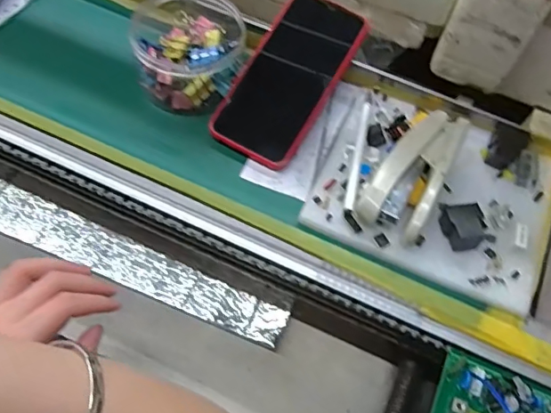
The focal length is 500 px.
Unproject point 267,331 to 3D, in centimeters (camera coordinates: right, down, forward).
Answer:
(-0.8, 11.9, 47.0)

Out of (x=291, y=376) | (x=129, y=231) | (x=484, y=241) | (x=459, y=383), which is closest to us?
(x=459, y=383)

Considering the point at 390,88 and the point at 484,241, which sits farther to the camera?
the point at 390,88

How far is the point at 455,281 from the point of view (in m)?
0.386

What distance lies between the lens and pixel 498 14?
47.9 centimetres

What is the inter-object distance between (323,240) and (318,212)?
0.023 m

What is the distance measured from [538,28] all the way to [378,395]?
371 millimetres

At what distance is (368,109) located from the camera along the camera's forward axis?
0.457 meters

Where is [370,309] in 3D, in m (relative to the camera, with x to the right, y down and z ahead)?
(0.075, 0.081, 0.392)

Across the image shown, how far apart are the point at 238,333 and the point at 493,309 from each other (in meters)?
0.226

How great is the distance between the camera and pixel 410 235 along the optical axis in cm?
37.9

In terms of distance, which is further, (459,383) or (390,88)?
(390,88)

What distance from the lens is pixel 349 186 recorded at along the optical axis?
414mm

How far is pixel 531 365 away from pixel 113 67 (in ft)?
1.448

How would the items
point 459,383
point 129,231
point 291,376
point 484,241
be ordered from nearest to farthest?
point 459,383
point 484,241
point 291,376
point 129,231

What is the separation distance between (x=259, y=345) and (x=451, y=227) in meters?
0.206

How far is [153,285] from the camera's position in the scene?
0.488 m

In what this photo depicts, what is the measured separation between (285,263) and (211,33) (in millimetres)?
219

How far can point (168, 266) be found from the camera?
0.500m

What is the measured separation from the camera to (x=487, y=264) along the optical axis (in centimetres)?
39.3

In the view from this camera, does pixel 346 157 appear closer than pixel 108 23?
Yes

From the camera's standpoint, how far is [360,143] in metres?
0.435

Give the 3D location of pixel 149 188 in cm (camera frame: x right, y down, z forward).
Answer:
(-10.4, -1.4, 41.7)
